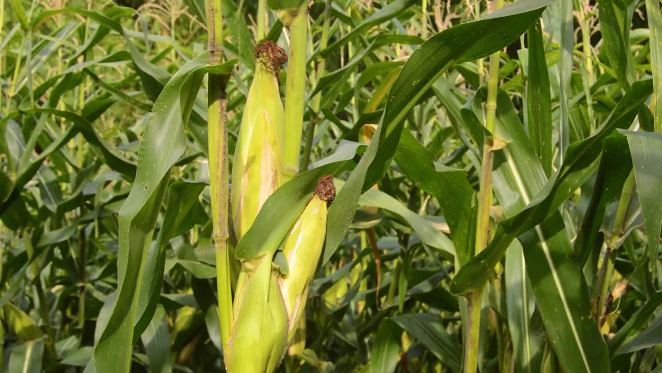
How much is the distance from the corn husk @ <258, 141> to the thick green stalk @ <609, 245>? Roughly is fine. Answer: 55 cm
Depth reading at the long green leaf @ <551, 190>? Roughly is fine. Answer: 115 cm
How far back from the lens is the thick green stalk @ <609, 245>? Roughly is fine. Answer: 132 cm
